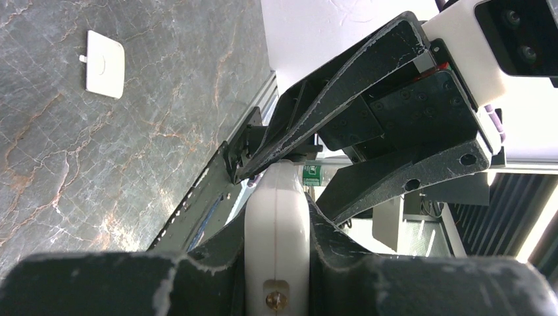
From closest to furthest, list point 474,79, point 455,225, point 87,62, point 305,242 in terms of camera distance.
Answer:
1. point 305,242
2. point 474,79
3. point 87,62
4. point 455,225

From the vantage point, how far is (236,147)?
19.94 inches

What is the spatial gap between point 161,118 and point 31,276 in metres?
0.307

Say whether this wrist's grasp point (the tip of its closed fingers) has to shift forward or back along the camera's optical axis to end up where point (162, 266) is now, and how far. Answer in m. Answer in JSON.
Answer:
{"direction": "back", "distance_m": 0.115}

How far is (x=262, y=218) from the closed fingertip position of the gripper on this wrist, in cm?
7.6

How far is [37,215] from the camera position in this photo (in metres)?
0.191

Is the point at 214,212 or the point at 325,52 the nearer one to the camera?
the point at 214,212

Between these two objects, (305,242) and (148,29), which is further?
(148,29)

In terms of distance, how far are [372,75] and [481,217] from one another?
4.633 meters

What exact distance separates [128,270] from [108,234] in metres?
0.260

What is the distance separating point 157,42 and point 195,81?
0.084 meters

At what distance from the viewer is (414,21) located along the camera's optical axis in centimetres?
13.7

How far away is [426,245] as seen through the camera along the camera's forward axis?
14.773 ft

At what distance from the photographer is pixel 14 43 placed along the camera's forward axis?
0.578 ft

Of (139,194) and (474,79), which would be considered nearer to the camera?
(474,79)

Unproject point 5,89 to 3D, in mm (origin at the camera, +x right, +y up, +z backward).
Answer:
(-169, 42, -172)

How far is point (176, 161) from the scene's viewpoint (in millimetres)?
349

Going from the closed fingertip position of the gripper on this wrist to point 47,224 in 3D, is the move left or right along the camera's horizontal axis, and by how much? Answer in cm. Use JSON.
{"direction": "left", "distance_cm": 16.4}

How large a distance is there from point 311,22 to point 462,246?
465.2 centimetres

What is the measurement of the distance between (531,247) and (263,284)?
388.1cm

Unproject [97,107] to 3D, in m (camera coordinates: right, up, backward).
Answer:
(-0.155, 0.043, -0.236)

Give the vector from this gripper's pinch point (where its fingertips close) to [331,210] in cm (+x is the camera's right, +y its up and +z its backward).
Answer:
(3.2, -1.4, -3.1)

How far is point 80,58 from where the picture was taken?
0.218 meters

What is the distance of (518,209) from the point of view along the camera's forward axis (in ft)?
10.295

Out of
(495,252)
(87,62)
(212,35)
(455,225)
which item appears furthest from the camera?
(455,225)

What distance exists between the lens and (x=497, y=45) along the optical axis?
14.4 centimetres

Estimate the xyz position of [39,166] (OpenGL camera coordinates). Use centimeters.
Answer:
(-16.6, -0.5, -19.2)
